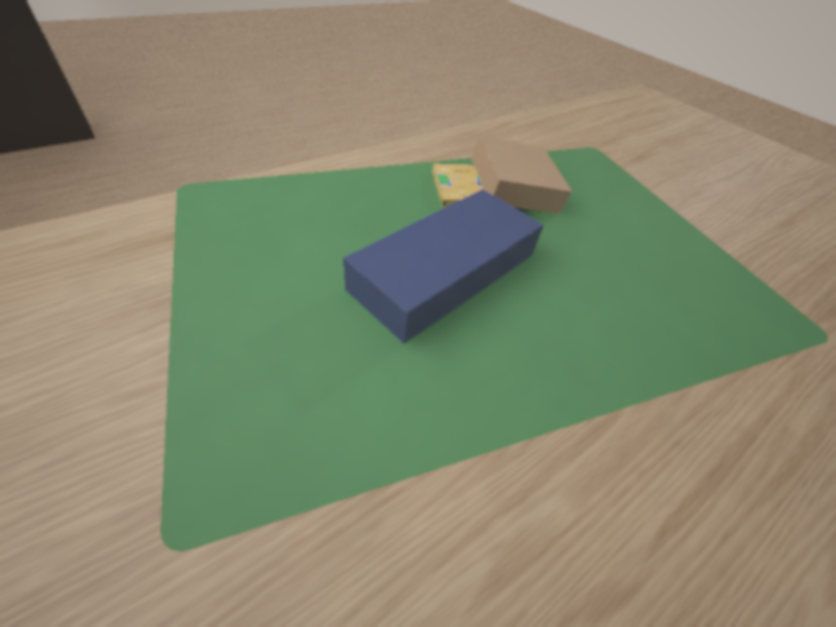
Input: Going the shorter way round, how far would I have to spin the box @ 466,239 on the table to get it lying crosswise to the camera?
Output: ~44°
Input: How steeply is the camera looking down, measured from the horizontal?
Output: ~48°
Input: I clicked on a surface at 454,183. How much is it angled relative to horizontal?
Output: ~0°
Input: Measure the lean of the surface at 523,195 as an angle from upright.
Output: ~0°
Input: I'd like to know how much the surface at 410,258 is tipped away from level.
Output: ~0°
